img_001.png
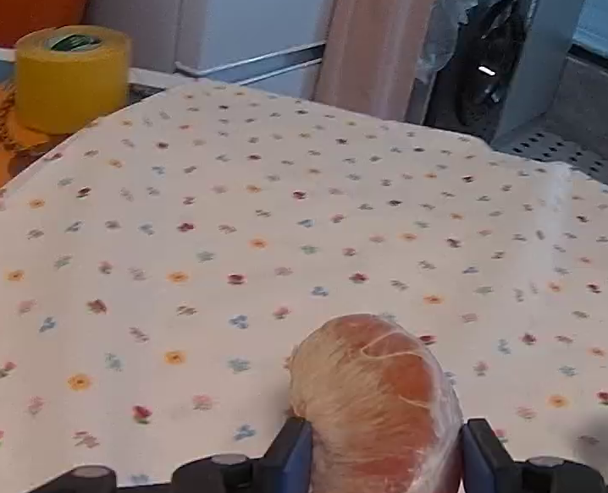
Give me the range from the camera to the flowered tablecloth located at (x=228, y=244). 30.5 cm
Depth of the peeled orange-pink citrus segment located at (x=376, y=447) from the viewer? 13.0 cm
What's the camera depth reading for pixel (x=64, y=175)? 30.8 cm
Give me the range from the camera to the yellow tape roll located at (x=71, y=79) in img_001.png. 37.0 cm
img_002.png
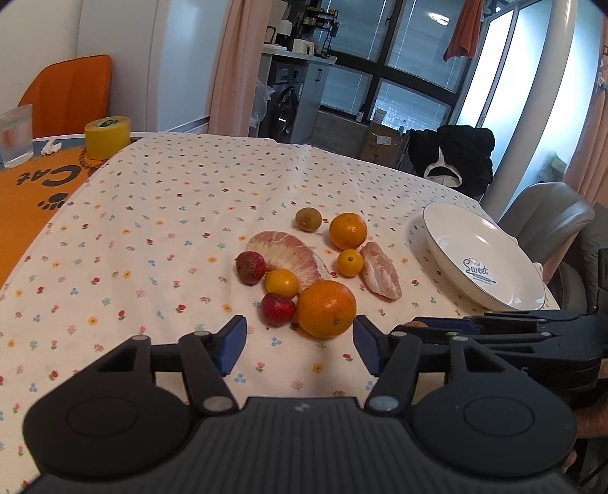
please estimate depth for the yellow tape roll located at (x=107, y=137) 32.8 cm
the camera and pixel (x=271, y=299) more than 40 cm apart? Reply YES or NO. NO
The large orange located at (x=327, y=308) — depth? 18.9 cm
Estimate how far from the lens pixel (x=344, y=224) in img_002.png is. 28.1 cm
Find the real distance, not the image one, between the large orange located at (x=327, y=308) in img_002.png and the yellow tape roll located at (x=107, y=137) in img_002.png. 40.4 cm
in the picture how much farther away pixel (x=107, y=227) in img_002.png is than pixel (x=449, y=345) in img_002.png 14.1 cm
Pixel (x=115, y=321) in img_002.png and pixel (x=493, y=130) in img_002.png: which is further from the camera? pixel (x=493, y=130) in img_002.png
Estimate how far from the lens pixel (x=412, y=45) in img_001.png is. 122.7 cm
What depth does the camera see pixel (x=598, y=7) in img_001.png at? 245.0 cm
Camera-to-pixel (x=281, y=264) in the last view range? 24.2 cm
